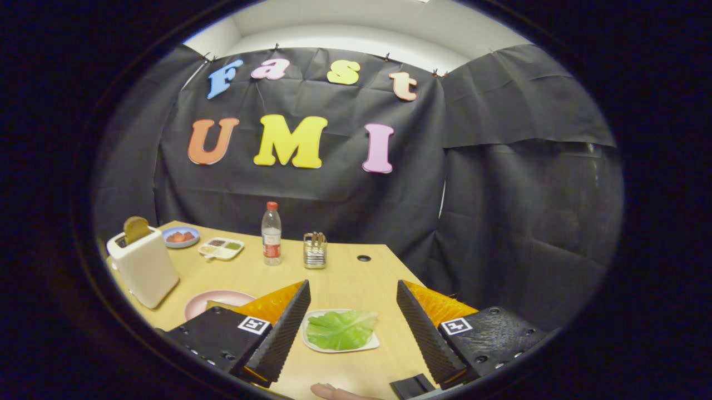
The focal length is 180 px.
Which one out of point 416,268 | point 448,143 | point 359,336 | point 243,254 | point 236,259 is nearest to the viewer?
point 359,336

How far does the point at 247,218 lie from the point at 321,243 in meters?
0.499

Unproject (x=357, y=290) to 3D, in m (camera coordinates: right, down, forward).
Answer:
(-0.011, 0.283, 0.453)

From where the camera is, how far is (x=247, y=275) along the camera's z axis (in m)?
0.402

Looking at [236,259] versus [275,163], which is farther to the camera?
[275,163]

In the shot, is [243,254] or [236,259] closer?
[236,259]

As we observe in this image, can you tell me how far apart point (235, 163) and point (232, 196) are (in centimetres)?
19.5

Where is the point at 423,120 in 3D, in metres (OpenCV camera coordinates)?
(0.374, -0.577, 0.927)

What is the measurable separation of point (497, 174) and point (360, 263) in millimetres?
753

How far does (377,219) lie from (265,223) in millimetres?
626

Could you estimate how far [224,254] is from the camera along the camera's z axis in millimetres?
453

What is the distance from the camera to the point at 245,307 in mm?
76

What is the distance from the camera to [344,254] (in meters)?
0.696

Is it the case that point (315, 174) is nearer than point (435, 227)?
Yes

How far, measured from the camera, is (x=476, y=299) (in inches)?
24.46

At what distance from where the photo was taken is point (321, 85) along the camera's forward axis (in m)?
0.784

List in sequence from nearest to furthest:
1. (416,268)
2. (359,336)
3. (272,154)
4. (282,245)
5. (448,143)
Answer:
(359,336), (282,245), (272,154), (448,143), (416,268)

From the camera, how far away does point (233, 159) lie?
2.342 feet

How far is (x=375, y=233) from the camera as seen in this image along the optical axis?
992mm

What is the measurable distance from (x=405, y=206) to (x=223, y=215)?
0.995 m

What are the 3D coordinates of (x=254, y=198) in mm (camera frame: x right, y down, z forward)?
(-527, -33, 773)

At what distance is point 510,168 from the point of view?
57.1 centimetres

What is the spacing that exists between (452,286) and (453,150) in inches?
34.55
